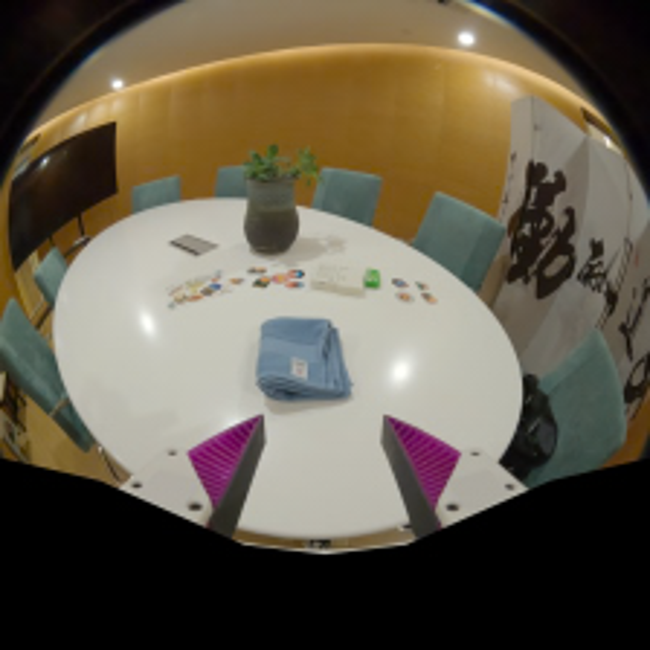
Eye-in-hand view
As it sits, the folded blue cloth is 6 cm tall.
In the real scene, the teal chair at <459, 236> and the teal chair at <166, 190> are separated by 227 cm, point to point.
